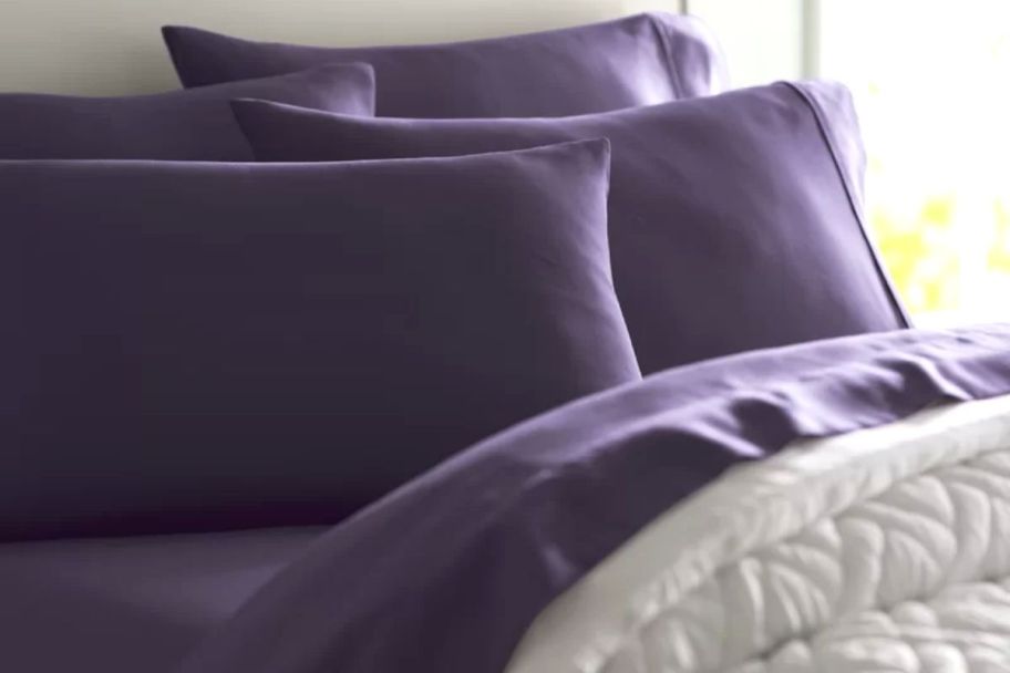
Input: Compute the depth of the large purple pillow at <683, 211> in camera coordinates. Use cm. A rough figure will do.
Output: 249cm
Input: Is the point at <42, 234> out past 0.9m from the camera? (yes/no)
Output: yes
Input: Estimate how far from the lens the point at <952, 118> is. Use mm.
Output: 3635mm
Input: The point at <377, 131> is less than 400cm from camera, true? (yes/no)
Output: yes
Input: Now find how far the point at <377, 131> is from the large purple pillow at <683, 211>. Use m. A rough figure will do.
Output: 0.30m
